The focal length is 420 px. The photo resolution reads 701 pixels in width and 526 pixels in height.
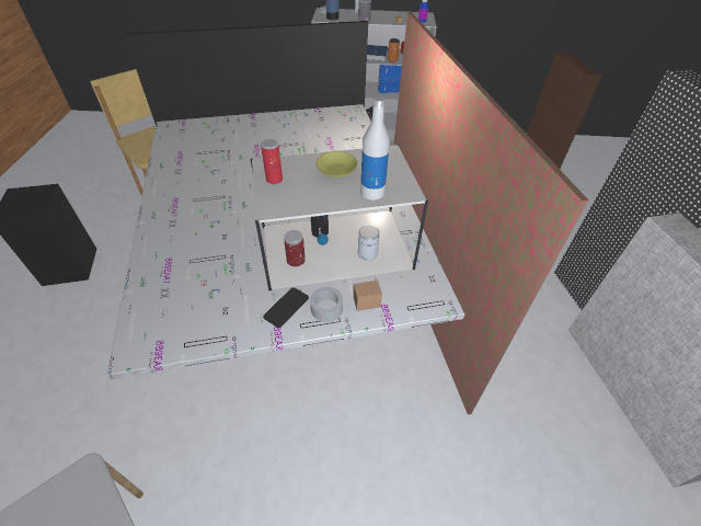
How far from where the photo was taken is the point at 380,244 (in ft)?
5.195

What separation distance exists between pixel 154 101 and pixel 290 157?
112.5 cm

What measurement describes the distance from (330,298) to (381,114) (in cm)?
61.0

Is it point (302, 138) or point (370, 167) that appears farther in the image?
point (302, 138)

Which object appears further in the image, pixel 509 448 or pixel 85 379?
pixel 85 379

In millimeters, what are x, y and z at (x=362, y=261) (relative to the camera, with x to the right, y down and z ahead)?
(42, -6, 1524)

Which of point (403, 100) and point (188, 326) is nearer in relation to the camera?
point (188, 326)

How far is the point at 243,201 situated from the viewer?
1.758m

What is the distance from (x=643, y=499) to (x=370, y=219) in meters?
1.678

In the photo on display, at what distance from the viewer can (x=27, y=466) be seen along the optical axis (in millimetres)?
1852

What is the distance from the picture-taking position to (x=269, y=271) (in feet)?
4.866

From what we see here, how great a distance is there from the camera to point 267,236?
5.264 feet

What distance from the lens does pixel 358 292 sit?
1.347 meters

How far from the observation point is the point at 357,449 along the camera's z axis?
192.6 cm

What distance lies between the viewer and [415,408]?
206.6cm

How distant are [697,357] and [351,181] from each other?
4.997 feet

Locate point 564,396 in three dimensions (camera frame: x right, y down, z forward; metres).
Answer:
(1.081, 0.672, 2.123)

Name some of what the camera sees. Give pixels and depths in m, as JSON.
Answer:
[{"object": "phone", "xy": [286, 307], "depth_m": 1.377}, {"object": "jar", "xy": [295, 248], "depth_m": 1.425}, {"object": "bowl", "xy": [336, 163], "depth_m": 1.403}, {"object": "box", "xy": [367, 295], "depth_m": 1.339}]
